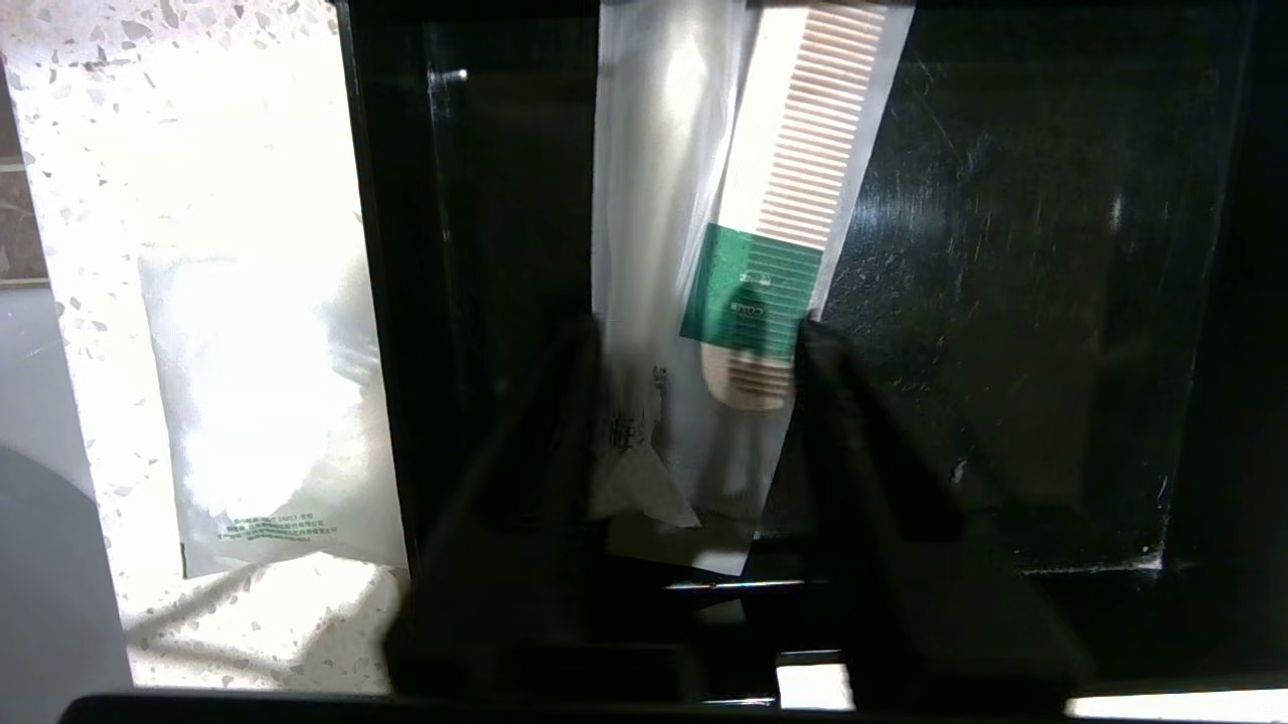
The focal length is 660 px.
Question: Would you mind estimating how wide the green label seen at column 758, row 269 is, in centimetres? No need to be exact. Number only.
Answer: 3

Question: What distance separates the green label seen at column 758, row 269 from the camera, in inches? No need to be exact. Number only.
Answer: 6

